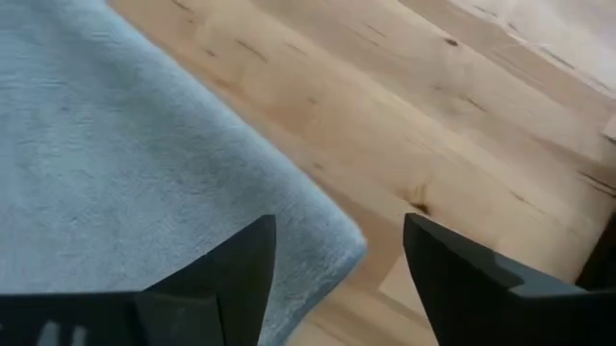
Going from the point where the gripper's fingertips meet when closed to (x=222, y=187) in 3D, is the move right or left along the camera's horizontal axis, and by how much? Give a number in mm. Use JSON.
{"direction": "left", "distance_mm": 56}

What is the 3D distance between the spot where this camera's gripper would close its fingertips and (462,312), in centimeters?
4.7

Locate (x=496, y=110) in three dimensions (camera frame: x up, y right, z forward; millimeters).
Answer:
(35, 99, 167)

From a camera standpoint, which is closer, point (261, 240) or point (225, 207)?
point (261, 240)

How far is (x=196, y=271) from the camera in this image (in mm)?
65

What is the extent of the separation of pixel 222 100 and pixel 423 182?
0.112m

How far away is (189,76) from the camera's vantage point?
159 mm

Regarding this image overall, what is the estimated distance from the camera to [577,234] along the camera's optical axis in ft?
0.545

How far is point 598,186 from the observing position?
16.8 centimetres

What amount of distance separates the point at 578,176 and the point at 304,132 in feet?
0.494

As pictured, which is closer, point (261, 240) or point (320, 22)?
point (261, 240)

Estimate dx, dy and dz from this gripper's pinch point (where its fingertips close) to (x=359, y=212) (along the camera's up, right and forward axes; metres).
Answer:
(-0.002, 0.013, 0.052)

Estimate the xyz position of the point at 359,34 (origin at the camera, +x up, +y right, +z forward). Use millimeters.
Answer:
(74, 25, 165)

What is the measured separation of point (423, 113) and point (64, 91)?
0.185 metres

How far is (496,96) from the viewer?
0.167 metres

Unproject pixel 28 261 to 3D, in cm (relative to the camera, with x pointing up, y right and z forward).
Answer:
(-4.3, -14.0, 15.2)

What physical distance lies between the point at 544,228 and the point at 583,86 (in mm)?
81

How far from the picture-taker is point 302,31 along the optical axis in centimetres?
16.4

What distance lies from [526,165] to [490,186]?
0.078 feet

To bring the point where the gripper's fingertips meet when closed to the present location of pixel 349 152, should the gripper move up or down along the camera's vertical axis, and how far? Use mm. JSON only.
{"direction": "up", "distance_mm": 30}

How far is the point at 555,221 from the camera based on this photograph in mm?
166

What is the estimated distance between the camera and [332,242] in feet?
0.514

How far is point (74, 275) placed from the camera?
15.3 centimetres

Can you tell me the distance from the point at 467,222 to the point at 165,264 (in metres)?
0.157
